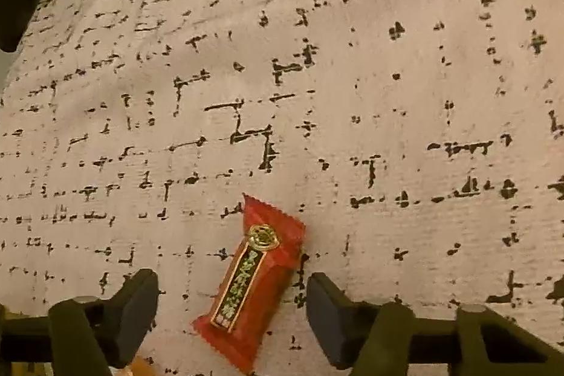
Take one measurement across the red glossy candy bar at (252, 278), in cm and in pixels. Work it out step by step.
Real size ≈ 6.8 cm
Edges: (221, 355), (281, 210)
Apparent size = √((281 - 221)² + (355 - 210)²) = 157 px
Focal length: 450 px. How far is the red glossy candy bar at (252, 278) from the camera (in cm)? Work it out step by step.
Depth = focal length · real size / apparent size = 450 · 6.8 / 157 = 19.5 cm
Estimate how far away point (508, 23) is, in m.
0.156
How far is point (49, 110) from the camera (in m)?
0.350
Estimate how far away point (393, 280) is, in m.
0.156
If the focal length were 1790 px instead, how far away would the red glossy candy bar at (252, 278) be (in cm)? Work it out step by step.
Depth = focal length · real size / apparent size = 1790 · 6.8 / 157 = 77.5 cm
